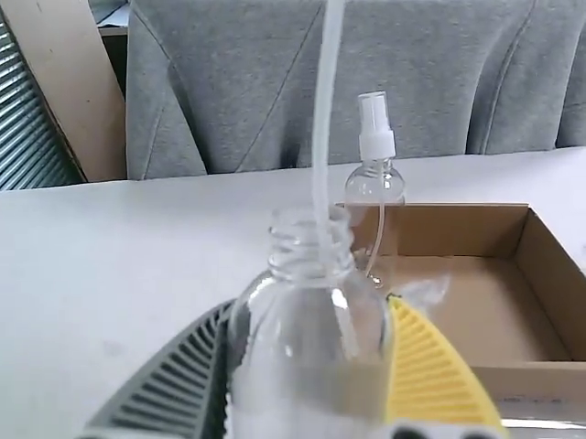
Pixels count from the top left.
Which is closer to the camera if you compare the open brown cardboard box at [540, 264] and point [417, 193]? open brown cardboard box at [540, 264]
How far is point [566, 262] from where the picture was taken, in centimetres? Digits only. 29
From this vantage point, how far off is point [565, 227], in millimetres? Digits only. 380
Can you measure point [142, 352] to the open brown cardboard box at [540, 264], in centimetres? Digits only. 30
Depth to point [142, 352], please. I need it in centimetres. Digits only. 29
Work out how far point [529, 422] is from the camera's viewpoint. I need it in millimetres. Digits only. 233
